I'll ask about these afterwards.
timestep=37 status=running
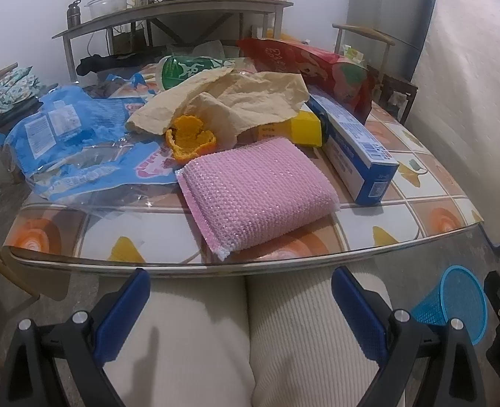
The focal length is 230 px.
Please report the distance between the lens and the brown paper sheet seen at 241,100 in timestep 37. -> It's roughly 0.241 meters from the lens.
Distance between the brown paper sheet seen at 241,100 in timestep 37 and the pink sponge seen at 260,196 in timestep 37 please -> Close to 0.149 meters.
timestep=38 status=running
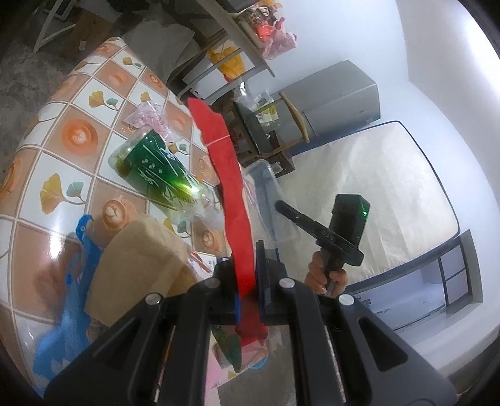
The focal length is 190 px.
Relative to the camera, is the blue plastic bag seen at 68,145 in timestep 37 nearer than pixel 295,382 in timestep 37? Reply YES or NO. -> NO
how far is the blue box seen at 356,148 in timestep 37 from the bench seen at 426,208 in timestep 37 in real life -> They're about 0.116 meters apart.
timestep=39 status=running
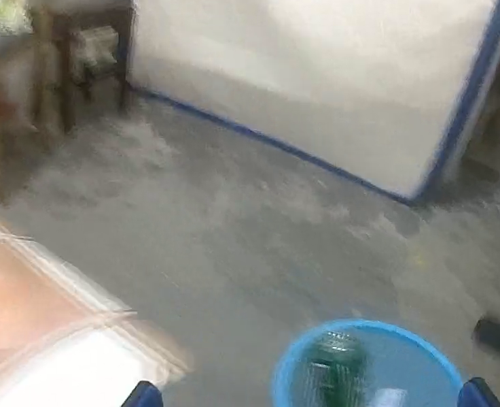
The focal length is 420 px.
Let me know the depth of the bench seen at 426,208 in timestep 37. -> The bench seen at 426,208 in timestep 37 sits about 0.196 meters away.
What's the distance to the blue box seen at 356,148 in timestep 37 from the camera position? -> Its depth is about 0.181 meters.
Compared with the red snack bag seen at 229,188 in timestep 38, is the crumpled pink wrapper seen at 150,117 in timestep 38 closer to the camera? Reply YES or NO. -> NO
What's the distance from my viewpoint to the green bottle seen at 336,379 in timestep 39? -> Close to 0.465 meters.
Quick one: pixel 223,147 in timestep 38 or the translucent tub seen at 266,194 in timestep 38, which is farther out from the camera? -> That's the translucent tub seen at 266,194 in timestep 38.
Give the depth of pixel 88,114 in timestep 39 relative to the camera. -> Pixel 88,114 in timestep 39 sits about 1.575 meters away.
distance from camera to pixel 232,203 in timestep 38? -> Maybe 0.086 meters.
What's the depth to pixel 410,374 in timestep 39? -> Pixel 410,374 in timestep 39 sits about 0.508 meters away.
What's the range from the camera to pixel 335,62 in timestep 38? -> 1.759 meters or so.
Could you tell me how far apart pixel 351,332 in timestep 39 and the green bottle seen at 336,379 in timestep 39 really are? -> Best guess: 0.076 meters.
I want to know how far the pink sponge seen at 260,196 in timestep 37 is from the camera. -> Around 0.146 meters.
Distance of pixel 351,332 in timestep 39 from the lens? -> Depth: 0.519 meters.
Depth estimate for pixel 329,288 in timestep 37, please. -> It's about 0.160 meters away.
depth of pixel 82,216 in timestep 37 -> It's roughly 0.146 meters from the lens.
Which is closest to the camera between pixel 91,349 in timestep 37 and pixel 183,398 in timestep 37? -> Pixel 91,349 in timestep 37 sits closer.
